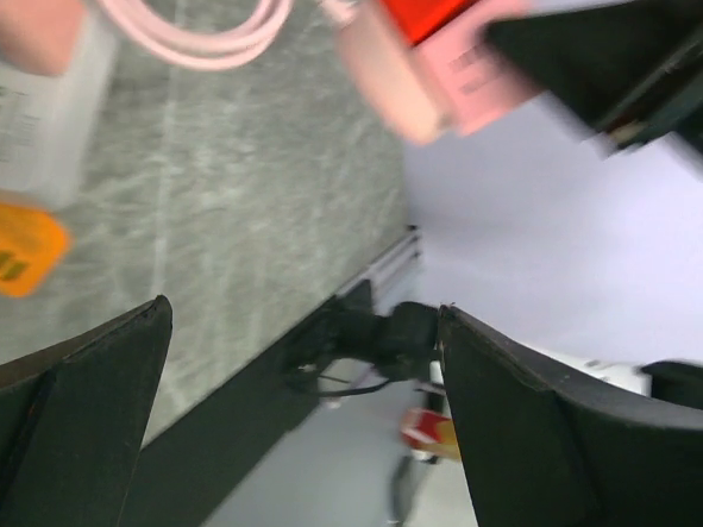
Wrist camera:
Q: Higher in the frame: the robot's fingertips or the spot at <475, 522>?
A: The robot's fingertips.
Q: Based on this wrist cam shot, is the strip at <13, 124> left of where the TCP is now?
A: Yes.
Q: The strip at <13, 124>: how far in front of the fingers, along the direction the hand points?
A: 10.8 cm.
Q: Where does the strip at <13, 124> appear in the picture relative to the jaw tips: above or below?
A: Above.
